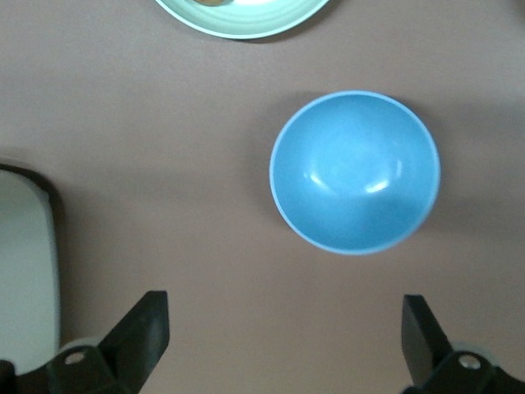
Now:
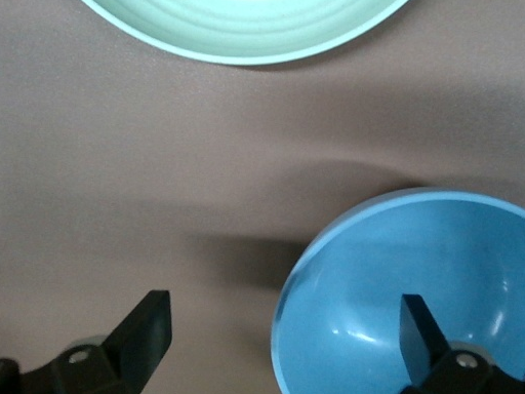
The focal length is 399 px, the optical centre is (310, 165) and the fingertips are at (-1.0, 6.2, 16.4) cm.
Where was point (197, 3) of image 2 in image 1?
[224, 9]
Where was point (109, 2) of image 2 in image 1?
[180, 12]
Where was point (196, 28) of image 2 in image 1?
[224, 22]
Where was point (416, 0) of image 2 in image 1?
out of view
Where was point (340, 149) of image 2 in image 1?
[304, 83]
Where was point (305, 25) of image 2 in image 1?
[281, 16]
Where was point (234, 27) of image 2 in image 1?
[244, 20]
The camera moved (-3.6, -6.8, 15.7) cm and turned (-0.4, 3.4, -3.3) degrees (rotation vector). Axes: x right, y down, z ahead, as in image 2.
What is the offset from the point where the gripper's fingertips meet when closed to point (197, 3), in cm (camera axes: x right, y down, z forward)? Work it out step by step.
In image 1: (224, 9)
Lens distortion: small, but the point shifts too little to triangulate reliably
Depth by eye ≈ 18.1 cm
Right of the camera = (x - centre x) · depth / focal length = (197 - 310) · 18.1 / 399 = -5.1 cm
Down from the camera = (y - centre y) · depth / focal length = (3 - 165) · 18.1 / 399 = -7.3 cm
From the fingertips = (right, down, depth) - fingertips = (-5.1, -7.3, 18.1) - (-1.0, 6.2, 16.4) = (-4.1, -13.5, 1.7) cm
Would closing now pinch that exact spot? no
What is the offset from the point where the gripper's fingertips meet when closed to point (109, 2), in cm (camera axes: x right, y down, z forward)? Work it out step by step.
In image 1: (180, 12)
Lens distortion: small
With the camera's turn undone = (180, 12) rotated by (0.4, -3.4, 3.3) degrees = (162, -3)
Disparity in x = 162 - 109 = 53 px
Pixels from centre = 162 - 310 = -148 px
Depth = (focal length · move right - pixels from centre · move ahead) / disparity = (399 · (-3.6) - (-148) · 15.7) / 53 = (-1436.4 - (-2323.6)) / 53 = 887.2 / 53 = 16.7 cm
Right of the camera ≈ -8.6 cm
Down from the camera ≈ -6.9 cm
From the fingertips = (right, down, depth) - fingertips = (-8.6, -6.9, 16.7) - (-1.0, 6.2, 16.4) = (-7.6, -13.1, 0.3) cm
Would closing now pinch that exact spot? no
